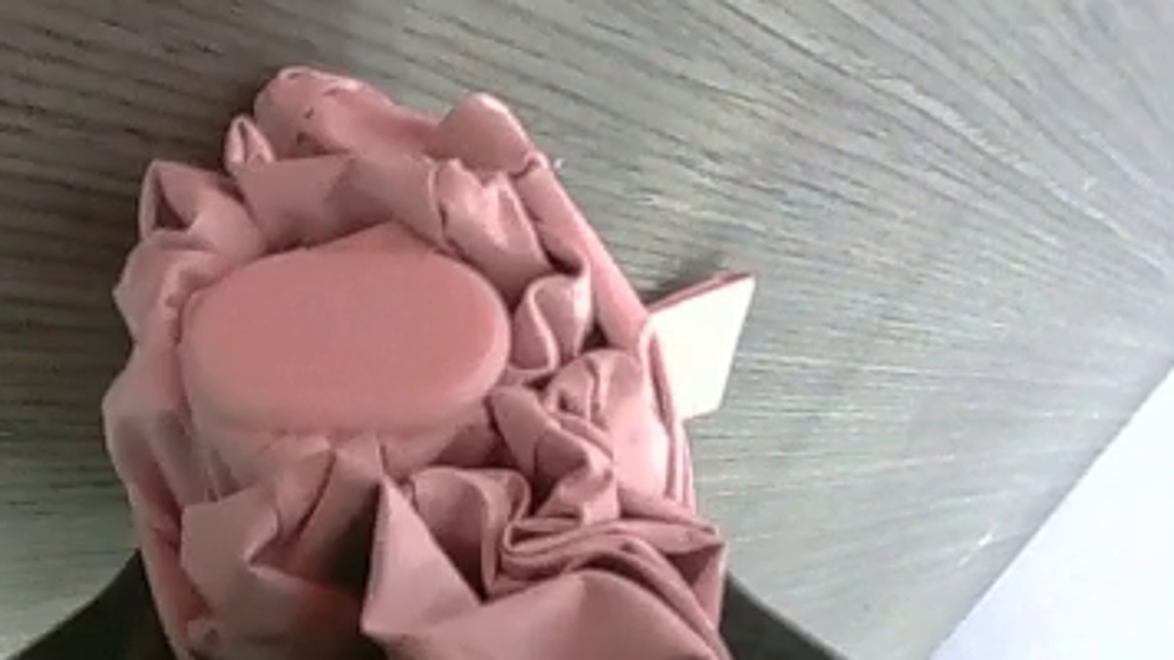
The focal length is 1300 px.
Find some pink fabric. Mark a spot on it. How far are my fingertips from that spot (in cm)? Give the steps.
Where the fingertips would meet: at (429, 509), depth ≈ 14.9 cm
Pink fabric: at (436, 605), depth ≈ 8.3 cm
Ahead = object depth − fingertip depth = 8.3 − 14.9 = -6.6 cm
Right of the fingertips ≈ 0.2 cm
Down from the fingertips ≈ -0.2 cm
Straight-line distance = √(ahead² + right² + down²) = √((-6.6)² + 0.2² + (-0.2)²) = 6.6 cm
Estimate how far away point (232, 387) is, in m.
0.089
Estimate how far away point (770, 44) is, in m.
0.171
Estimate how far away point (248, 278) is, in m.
0.095
